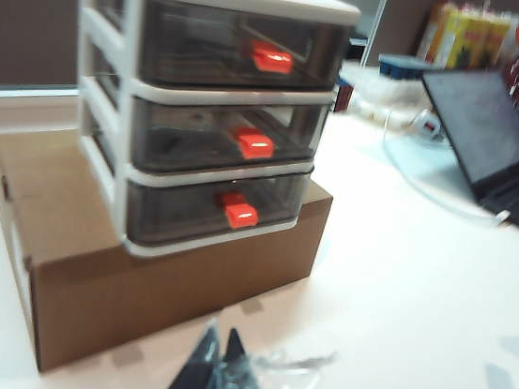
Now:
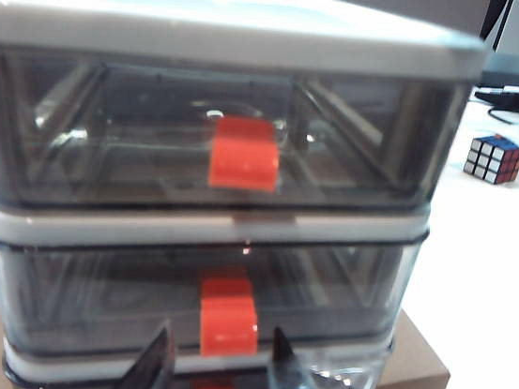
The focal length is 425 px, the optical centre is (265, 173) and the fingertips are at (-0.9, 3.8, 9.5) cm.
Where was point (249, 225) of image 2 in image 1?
[264, 95]
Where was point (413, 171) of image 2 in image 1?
[326, 72]
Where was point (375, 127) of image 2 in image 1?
[300, 54]
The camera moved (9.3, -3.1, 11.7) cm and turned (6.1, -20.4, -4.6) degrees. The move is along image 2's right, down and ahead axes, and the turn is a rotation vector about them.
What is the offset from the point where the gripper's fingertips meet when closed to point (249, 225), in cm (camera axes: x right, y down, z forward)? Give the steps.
In image 1: (264, 95)
Lens distortion: small
Corrected for the turn = (264, 95) rotated by (-6.1, 20.4, 4.6) degrees = (426, 144)
Parallax in x = 426 - 249 = 177 px
Pixels from centre = 426 - 265 = 161 px
Depth = (focal length × move right - pixels from centre × move ahead) / parallax = (425 × 9.3 - 161 × 11.7) / 177 = (3952.5 - 1883.7) / 177 = 2068.8 / 177 = 11.7 cm
Right of the camera = (x - centre x) × depth / focal length = (249 - 265) × 11.7 / 425 = -0.4 cm
Down from the camera = (y - centre y) × depth / focal length = (225 - 173) × 11.7 / 425 = 1.4 cm
From the fingertips = (right, down, depth) - fingertips = (-0.4, 1.4, 11.7) - (-0.9, 3.8, 9.5) = (0.5, -2.4, 2.2) cm
Would the fingertips close on that exact spot? no
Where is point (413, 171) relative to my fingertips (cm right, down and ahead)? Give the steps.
In image 1: (326, 72)
Lens distortion: small
Corrected for the turn = (326, 72) rotated by (-6.1, 20.4, 4.6) degrees = (501, 122)
Parallax in x = 501 - 413 = 88 px
Pixels from centre = 501 - 265 = 236 px
Depth = (focal length × move right - pixels from centre × move ahead) / parallax = (425 × 9.3 - 236 × 11.7) / 88 = (3952.5 - 2761.2) / 88 = 1191.3 / 88 = 13.5 cm
Right of the camera = (x - centre x) × depth / focal length = (413 - 265) × 13.5 / 425 = 4.7 cm
Down from the camera = (y - centre y) × depth / focal length = (171 - 173) × 13.5 / 425 = -0.1 cm
From the fingertips = (right, down, depth) - fingertips = (4.7, -0.1, 13.5) - (-0.9, 3.8, 9.5) = (5.6, -3.9, 4.0) cm
Would the fingertips close on that exact spot? no
